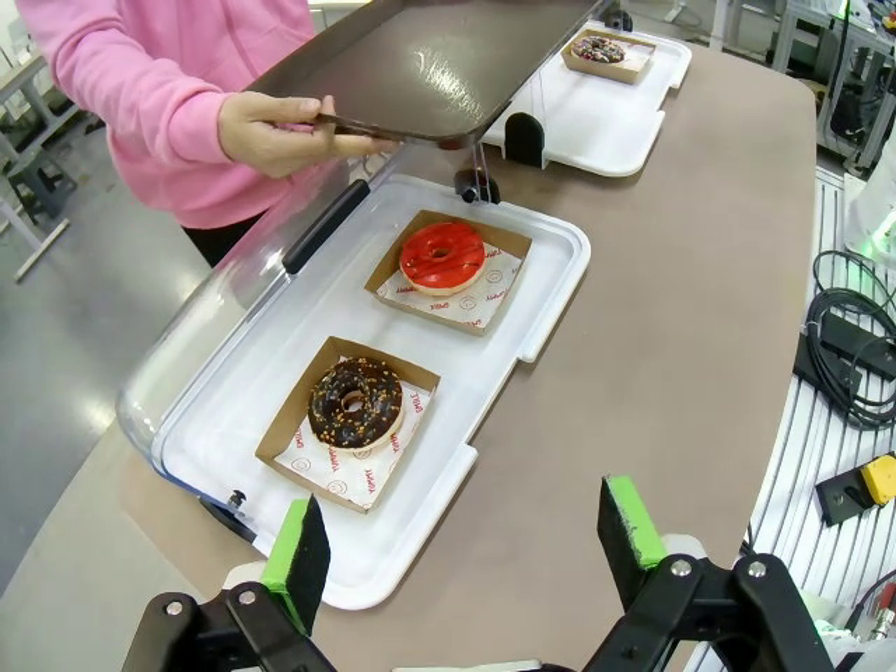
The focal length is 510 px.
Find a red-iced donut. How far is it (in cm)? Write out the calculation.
Location: (443, 258)
Edges: (401, 258), (483, 258)
Span in the image = 483 - 401 = 82 px
True span ≈ 8.8 cm
Distance from the camera = focal length × true span / span in the image = 510 × 8.8 / 82 = 54.7 cm
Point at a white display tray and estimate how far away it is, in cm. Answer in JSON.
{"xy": [210, 434], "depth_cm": 49.7}
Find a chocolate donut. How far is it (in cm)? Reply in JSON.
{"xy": [356, 399], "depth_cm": 46.1}
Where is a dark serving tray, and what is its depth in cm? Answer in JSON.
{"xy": [394, 70], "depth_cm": 43.7}
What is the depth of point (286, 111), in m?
0.375
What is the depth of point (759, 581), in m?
0.080
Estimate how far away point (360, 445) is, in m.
0.440
